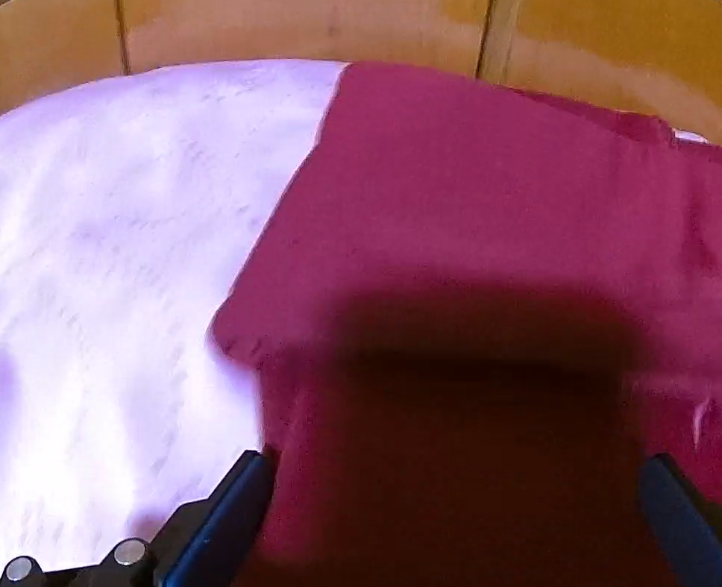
[request] Tell me the distance between the camera and the spot at pixel (x=698, y=553).
[reply] 6.1cm
[request] Tell me the distance between the camera and the spot at pixel (x=695, y=412).
[reply] 11.0cm
[request] Tell me the distance between the camera and the spot at pixel (x=177, y=271).
[reply] 18.2cm
[request] Tell me the distance between the camera and the spot at pixel (x=631, y=39).
[reply] 27.9cm
[request] Tell me the distance between the camera and the spot at pixel (x=248, y=291).
[reply] 14.3cm
[request] Tell me the distance between the camera and the spot at pixel (x=378, y=83).
[reply] 20.0cm
[request] Looking at this photo, what's the depth of the spot at pixel (x=387, y=520)?
[reply] 9.9cm
[request] From the spot at pixel (x=378, y=83), how far is the spot at pixel (x=248, y=291)?
[reply] 11.9cm
